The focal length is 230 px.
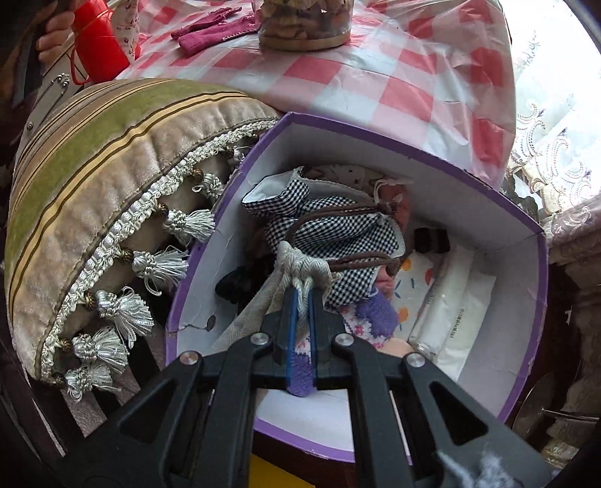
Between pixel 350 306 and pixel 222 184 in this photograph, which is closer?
pixel 222 184

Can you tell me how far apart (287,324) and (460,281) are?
0.229m

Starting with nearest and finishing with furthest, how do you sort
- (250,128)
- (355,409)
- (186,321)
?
(355,409) → (186,321) → (250,128)

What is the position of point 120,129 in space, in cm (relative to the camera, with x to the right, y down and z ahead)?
(-12.6, -7.2, 10.9)

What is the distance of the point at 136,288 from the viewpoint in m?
0.119

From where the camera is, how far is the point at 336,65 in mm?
221

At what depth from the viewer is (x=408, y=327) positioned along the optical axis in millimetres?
223

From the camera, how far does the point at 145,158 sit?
0.114 m

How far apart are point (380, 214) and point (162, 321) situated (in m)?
0.210

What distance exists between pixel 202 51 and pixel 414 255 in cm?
42.5

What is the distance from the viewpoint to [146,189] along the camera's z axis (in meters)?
0.113

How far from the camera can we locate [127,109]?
0.389 feet

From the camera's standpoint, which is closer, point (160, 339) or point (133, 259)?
point (133, 259)

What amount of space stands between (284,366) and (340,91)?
240mm

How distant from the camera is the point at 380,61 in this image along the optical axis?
224mm

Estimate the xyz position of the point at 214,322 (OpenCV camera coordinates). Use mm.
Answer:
(-90, 89, 207)

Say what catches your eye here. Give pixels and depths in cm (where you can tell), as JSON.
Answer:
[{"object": "black-and-white houndstooth cloth", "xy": [338, 232], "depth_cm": 19.9}, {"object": "open purple-rimmed cardboard box", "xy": [518, 240]}]

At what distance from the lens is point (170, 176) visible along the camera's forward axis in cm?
12.8
